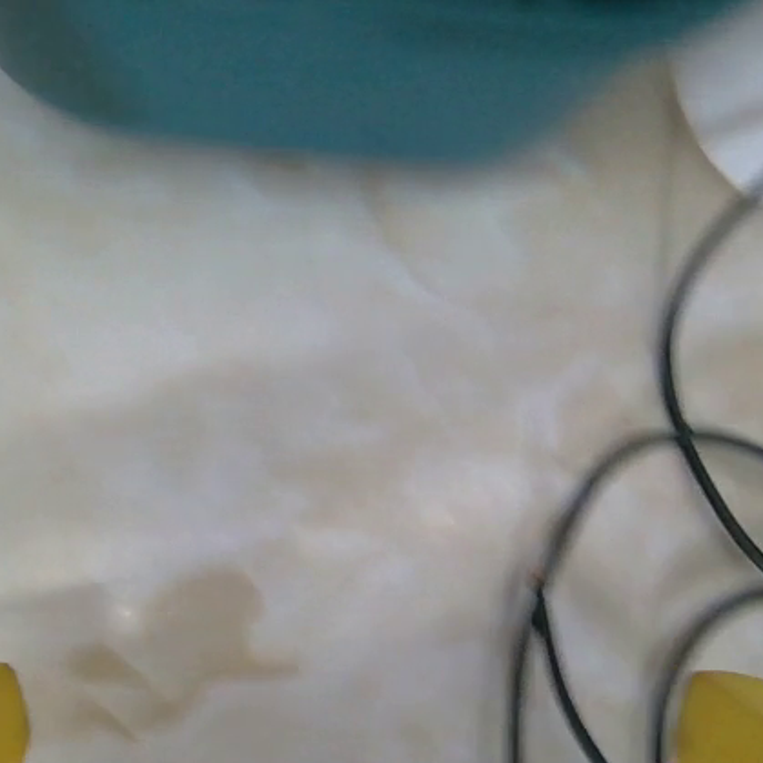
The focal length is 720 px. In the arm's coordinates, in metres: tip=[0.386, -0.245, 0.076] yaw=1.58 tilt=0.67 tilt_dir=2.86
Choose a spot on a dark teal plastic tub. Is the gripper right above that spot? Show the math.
Dark teal plastic tub: pixel (406, 81)
Spot straight below the gripper: (288, 656)
Error right in the picture ~ 0.010 m
Error up in the picture ~ 0.098 m
Picture right, in the arm's axes = (cos(yaw), sin(yaw)) = (cos(1.58), sin(1.58)) = (-0.009, 1.000)
Picture up, in the arm's axes = (-sin(yaw), cos(yaw)) = (-1.000, -0.009)
Move = error right * picture right + error up * picture up = 0.010 * (-0.009, 1.000) + 0.098 * (-1.000, -0.009) = (-0.098, 0.009) m
Goal = tip + move = (0.386, -0.245) + (-0.098, 0.009) = (0.288, -0.236) m
Distance to move = sqrt((-0.098)**2 + 0.009**2) = 0.098 m
Lined up (within 0.02 m)? 0.098 >= 0.02, so no
